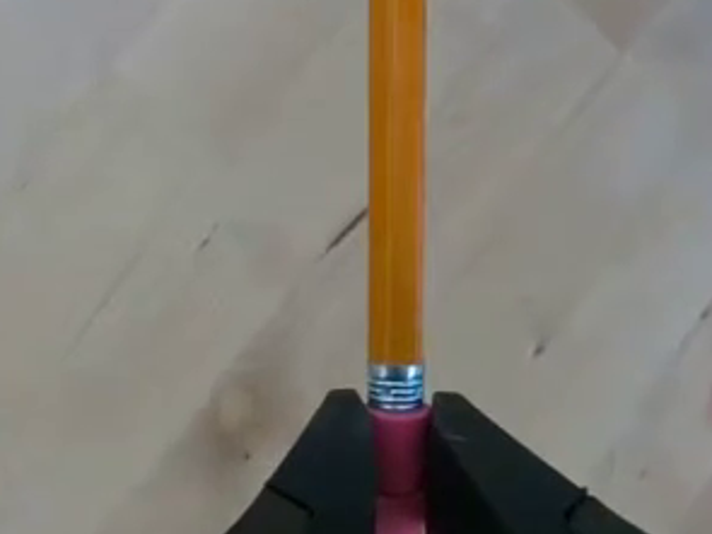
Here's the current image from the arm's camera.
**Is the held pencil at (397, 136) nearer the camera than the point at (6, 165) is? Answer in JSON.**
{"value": true}

